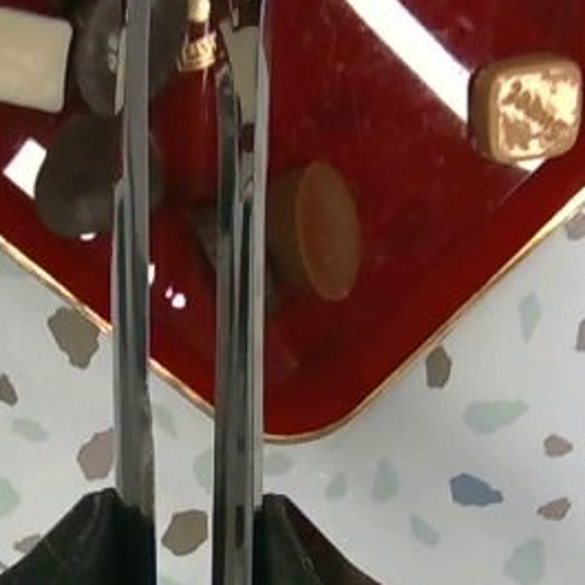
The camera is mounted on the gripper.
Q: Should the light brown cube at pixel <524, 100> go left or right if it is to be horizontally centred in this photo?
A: Left.
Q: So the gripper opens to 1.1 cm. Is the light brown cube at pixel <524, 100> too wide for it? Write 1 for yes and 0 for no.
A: 1
